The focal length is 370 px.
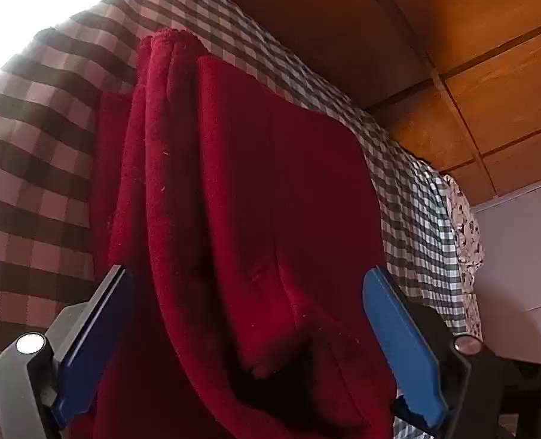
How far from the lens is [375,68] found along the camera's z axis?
1.834ft

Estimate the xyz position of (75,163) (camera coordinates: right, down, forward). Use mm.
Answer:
(-108, -29, 183)

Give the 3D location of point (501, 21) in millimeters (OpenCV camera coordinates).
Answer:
(388, -304, 451)

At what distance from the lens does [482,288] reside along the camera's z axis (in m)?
1.064

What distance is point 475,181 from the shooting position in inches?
37.48

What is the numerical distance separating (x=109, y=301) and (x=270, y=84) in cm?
32.6

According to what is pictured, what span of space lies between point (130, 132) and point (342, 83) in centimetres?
48.1

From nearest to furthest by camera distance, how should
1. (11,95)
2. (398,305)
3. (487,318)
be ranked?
(398,305)
(11,95)
(487,318)

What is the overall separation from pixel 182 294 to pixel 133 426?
0.069m

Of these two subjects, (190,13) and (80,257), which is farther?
(190,13)

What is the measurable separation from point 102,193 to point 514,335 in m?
1.249

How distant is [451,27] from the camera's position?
472 mm

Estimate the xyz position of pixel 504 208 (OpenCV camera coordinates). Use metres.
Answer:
(0.796, -0.014, 1.073)

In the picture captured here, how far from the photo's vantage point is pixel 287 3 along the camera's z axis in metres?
0.436

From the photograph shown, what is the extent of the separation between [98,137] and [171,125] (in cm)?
5.2

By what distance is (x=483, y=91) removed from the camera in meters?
0.611

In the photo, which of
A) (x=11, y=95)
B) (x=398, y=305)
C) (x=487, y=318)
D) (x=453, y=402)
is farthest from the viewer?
(x=487, y=318)

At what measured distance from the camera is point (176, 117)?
0.606 ft

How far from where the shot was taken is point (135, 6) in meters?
0.250

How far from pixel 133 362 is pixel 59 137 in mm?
126

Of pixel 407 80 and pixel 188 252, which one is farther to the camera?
pixel 407 80

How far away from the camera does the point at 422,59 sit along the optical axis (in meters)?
0.537

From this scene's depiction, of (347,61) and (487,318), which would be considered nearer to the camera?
(347,61)
